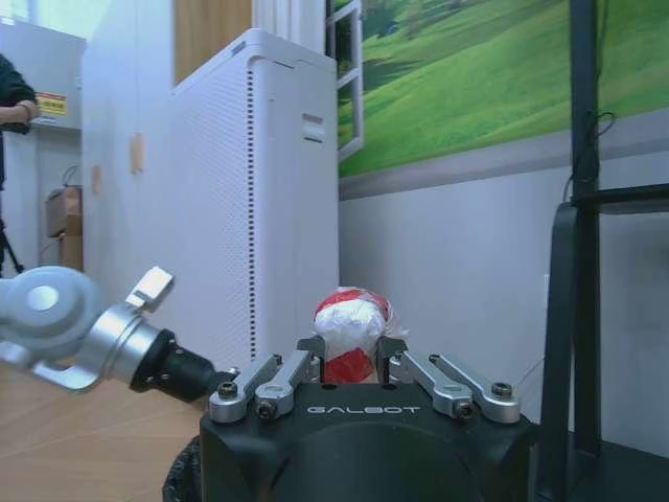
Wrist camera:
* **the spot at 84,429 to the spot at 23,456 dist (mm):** 154
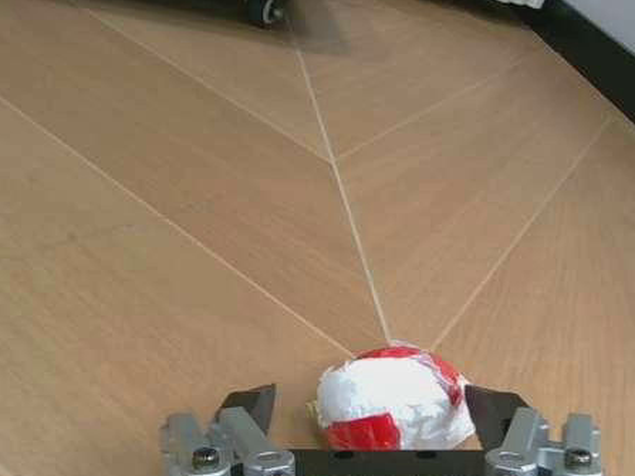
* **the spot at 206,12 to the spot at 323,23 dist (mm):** 135
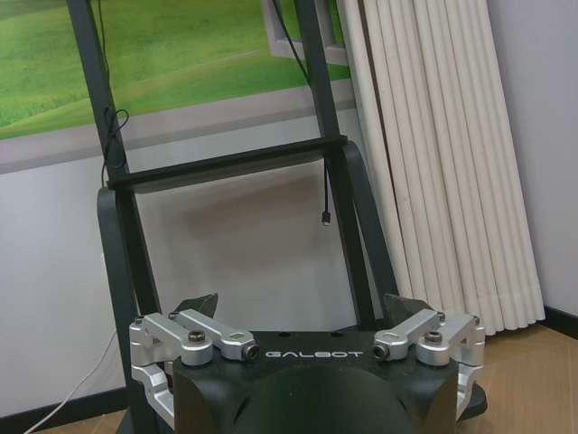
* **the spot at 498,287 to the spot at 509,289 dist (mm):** 33
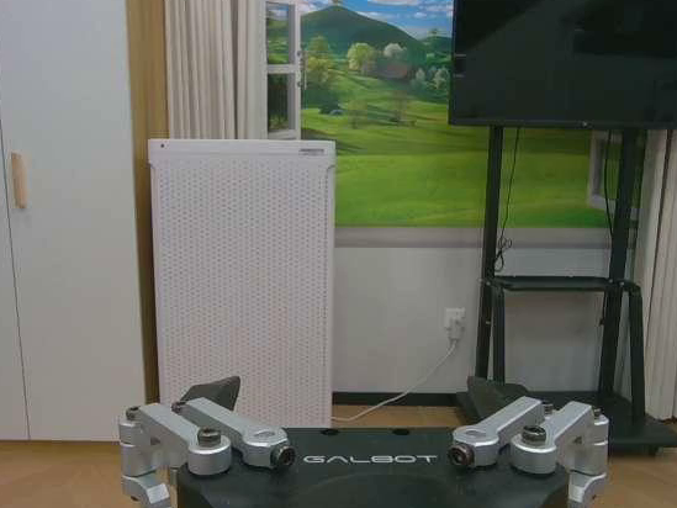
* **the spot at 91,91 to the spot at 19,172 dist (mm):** 332
